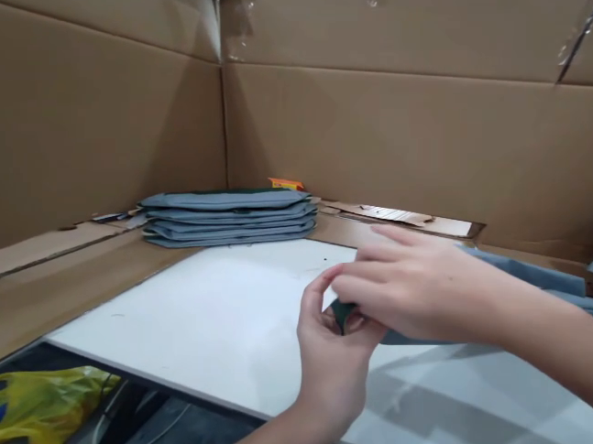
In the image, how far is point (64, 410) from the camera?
79.3 cm

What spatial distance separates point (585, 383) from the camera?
0.12 metres

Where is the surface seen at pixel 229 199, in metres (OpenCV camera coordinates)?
(-0.124, -0.056, 0.589)

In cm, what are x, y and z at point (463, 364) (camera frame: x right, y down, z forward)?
(20.2, 23.0, 31.0)

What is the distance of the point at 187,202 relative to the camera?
22.29 inches

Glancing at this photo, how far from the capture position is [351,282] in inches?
6.75

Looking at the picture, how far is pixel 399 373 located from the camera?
303mm

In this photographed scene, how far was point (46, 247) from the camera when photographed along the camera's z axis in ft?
1.85

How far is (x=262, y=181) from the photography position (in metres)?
0.88

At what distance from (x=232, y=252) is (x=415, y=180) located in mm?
475

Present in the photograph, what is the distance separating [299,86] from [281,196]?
349 mm

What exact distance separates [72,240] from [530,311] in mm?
712

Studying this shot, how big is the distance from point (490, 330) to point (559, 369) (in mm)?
45

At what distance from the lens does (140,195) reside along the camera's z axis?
2.159ft

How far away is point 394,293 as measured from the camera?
0.15m

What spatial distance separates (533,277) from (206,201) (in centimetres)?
53.4

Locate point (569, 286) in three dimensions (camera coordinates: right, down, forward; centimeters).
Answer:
(30.9, 9.7, 27.8)
